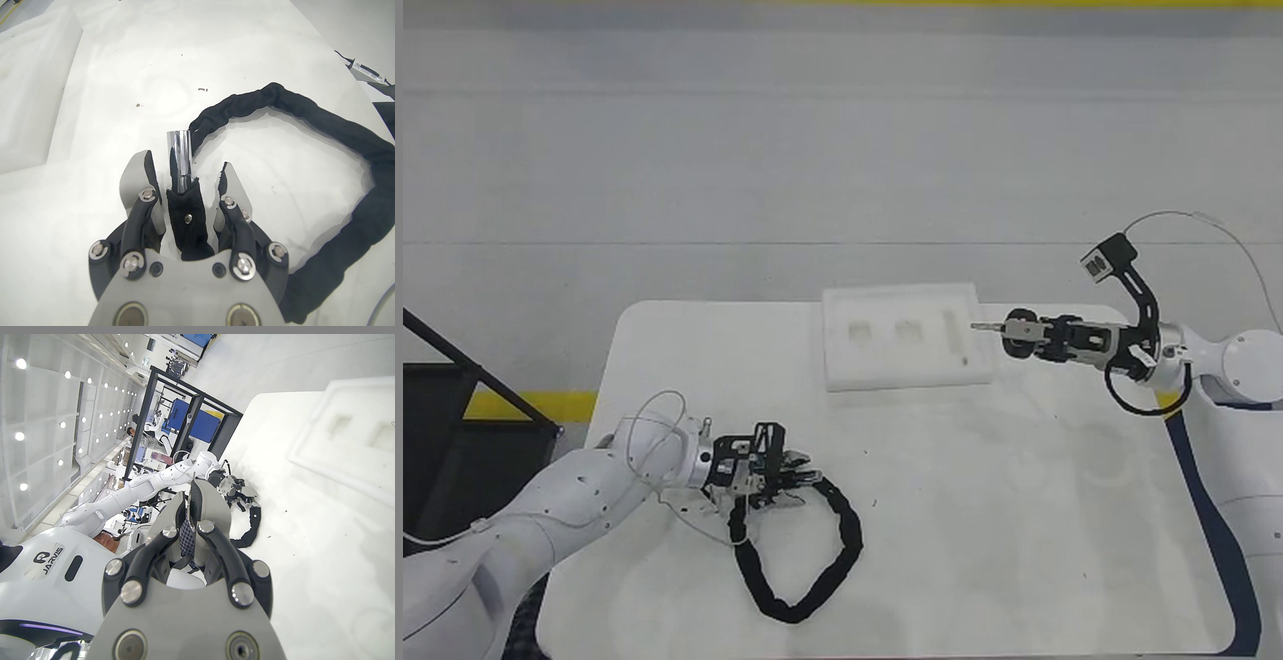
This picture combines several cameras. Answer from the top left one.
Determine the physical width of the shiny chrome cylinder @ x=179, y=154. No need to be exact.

The shiny chrome cylinder @ x=179, y=154: about 16 mm.

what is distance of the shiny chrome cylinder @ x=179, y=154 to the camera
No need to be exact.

Approximately 111 mm.

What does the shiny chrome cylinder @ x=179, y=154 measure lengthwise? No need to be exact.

It measures roughly 47 mm.

